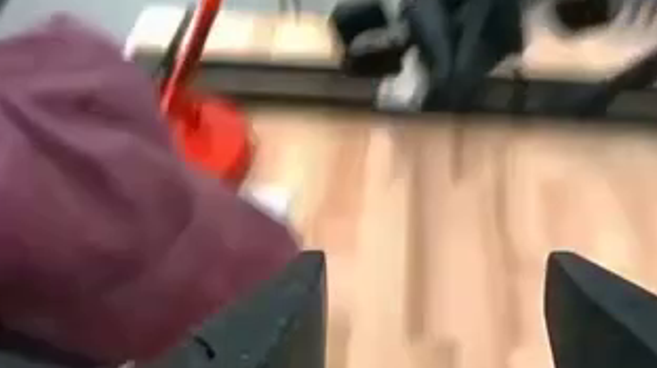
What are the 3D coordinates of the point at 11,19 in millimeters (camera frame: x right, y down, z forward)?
(-1082, -565, 2390)

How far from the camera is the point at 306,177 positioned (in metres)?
0.70

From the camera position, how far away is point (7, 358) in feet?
1.06

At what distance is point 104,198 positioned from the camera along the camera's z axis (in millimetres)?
340

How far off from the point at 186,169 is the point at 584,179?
1.501 ft

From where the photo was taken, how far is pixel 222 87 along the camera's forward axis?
2.568 ft

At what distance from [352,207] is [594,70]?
354 mm

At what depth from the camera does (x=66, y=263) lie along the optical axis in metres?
0.33

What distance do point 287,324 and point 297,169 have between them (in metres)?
0.63

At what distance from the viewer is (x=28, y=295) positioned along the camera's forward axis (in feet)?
1.07

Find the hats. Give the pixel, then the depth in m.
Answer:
(45,196), 0.322 m

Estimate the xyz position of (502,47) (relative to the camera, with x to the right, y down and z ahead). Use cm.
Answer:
(11.4, -9.0, 43.9)

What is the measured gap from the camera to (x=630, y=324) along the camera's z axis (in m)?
0.08

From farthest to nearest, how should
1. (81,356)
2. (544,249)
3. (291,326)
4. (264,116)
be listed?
(264,116) > (544,249) > (81,356) > (291,326)

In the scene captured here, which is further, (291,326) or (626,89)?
(626,89)

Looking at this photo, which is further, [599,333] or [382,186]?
[382,186]

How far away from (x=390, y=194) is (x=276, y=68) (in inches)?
8.89

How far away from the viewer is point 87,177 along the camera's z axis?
0.34m
